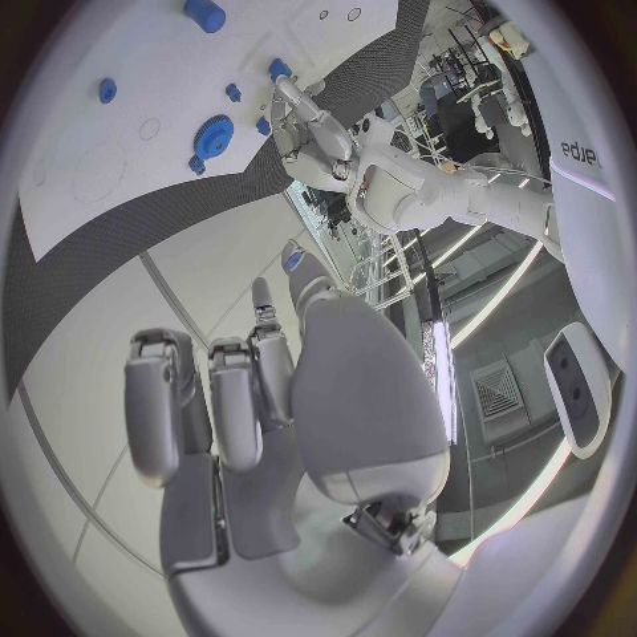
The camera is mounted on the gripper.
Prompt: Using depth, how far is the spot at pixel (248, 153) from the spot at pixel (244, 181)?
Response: Just about 112 millimetres.

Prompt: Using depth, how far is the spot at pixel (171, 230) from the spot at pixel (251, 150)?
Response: Just about 221 millimetres.

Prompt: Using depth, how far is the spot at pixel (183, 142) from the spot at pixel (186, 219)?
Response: Just about 211 millimetres.

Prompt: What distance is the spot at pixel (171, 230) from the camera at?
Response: It's 306 millimetres away.

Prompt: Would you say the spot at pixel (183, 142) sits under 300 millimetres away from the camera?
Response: Yep

